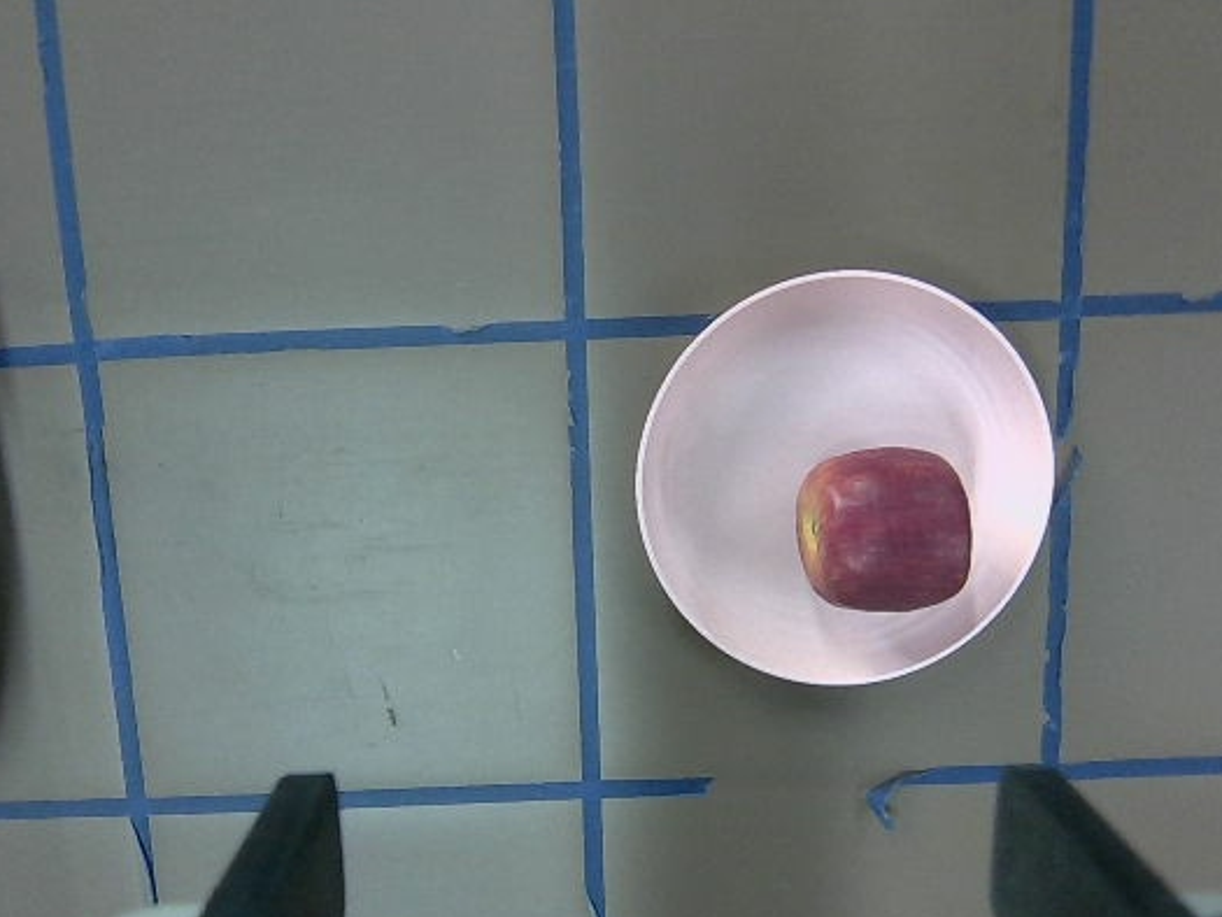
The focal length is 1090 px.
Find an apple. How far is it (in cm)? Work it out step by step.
Location: (881, 513)
Opposite edges: (797, 529), (969, 529)
Size in pixels = 969 − 797 = 172 px
Actual size ≈ 7.4 cm
Distance from the camera = focal length × actual size / size in pixels = 1090 × 7.4 / 172 = 46.9 cm
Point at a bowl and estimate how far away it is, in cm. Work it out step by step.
Location: (829, 364)
Opposite edges: (636, 478), (1053, 478)
Size in pixels = 1053 − 636 = 417 px
Actual size ≈ 19.5 cm
Distance from the camera = focal length × actual size / size in pixels = 1090 × 19.5 / 417 = 51.0 cm
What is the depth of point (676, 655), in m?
0.551
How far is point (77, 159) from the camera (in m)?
0.509
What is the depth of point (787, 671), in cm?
52.5
